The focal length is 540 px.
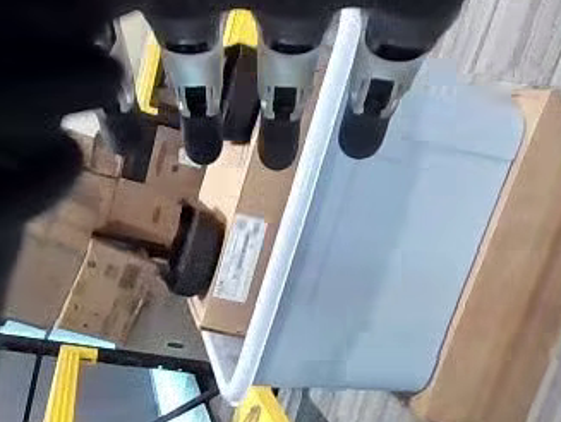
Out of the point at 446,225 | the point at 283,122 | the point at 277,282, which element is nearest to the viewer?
the point at 283,122

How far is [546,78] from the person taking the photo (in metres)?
1.031

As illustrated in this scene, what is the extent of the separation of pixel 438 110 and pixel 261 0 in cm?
66.7

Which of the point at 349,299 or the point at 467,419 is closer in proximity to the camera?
the point at 349,299

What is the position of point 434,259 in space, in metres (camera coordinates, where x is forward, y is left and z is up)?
(0.763, -0.206, -0.068)

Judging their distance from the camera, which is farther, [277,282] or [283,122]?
[277,282]

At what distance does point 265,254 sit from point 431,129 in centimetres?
26.4

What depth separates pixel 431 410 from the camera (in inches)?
31.67

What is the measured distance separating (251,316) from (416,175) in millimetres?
283

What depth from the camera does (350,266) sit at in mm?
715

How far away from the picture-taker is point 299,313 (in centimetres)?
69.6

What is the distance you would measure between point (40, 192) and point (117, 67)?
21 millimetres

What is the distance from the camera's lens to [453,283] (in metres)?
0.783

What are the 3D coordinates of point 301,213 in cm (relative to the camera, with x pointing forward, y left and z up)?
(66.9, -2.4, -0.4)

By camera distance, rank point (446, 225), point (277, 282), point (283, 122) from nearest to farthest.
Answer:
1. point (283, 122)
2. point (277, 282)
3. point (446, 225)

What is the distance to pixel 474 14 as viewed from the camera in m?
1.274

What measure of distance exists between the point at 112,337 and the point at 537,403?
1.458 m

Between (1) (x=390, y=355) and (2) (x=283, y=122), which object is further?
(1) (x=390, y=355)

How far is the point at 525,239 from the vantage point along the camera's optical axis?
79.6 cm

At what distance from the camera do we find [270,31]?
0.389ft

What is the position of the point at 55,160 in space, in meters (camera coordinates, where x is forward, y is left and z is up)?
(0.071, 0.030, 0.007)

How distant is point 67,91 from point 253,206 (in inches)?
25.56

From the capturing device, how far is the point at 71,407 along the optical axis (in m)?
1.054
